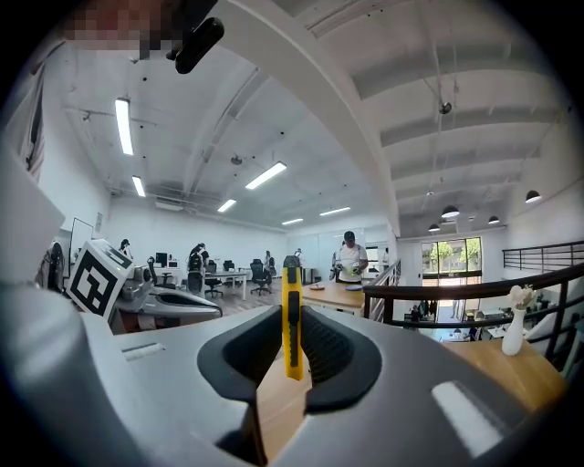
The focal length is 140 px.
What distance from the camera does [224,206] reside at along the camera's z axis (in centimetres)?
410.9

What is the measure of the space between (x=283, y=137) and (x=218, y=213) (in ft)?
13.468

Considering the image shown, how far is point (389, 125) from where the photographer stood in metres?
2.033

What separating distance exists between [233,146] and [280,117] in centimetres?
128.6

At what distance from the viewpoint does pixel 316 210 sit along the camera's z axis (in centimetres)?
629.8

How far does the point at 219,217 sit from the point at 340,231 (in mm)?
5100

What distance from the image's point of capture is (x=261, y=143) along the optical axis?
268.3cm

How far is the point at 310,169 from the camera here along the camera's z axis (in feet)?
12.171

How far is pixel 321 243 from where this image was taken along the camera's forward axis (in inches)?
237.65

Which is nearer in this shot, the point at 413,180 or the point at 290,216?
the point at 413,180

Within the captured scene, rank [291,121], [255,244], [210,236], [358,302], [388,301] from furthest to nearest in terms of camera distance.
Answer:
[255,244] → [210,236] → [291,121] → [358,302] → [388,301]

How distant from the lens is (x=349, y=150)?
1073 millimetres

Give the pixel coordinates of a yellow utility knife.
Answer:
[292,310]

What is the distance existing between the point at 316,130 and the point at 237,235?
513.2 cm

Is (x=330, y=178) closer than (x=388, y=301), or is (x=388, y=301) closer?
(x=388, y=301)

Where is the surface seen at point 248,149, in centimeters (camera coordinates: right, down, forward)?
(-101.0, -204.4, 281.2)

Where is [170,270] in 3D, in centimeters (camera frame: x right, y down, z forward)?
(-369.6, 101.7, 331.7)

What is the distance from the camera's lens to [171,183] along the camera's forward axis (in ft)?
11.214
